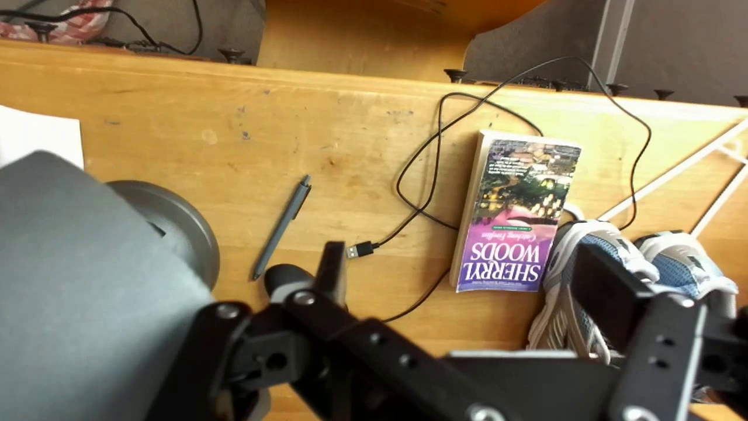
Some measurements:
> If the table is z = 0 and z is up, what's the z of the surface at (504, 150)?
4.7 cm
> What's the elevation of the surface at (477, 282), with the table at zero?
4.1 cm
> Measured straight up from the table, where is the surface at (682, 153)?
0.0 cm
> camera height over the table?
44.9 cm
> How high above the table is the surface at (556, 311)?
4.5 cm
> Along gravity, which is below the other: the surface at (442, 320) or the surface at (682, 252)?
the surface at (442, 320)
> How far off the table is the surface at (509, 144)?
4.6 cm
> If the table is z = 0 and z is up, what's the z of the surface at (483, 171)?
4.9 cm
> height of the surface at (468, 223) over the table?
4.6 cm
